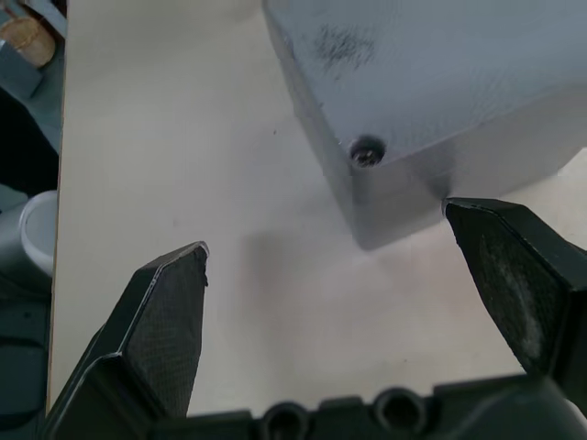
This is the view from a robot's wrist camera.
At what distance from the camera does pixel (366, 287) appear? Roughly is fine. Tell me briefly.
About 12 centimeters.
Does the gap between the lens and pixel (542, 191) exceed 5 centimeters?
Yes
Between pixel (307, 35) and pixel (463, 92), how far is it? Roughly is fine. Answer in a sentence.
I get 4 centimeters.
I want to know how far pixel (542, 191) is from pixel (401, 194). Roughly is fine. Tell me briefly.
approx 7 centimeters
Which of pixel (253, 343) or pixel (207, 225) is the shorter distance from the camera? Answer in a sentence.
Pixel (253, 343) is nearer the lens.
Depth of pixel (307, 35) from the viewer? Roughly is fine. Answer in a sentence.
I'd estimate 9 centimeters.
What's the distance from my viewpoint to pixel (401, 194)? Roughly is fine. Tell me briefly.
9 centimeters or so.
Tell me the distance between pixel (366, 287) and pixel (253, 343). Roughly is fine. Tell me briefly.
4 centimeters or so.
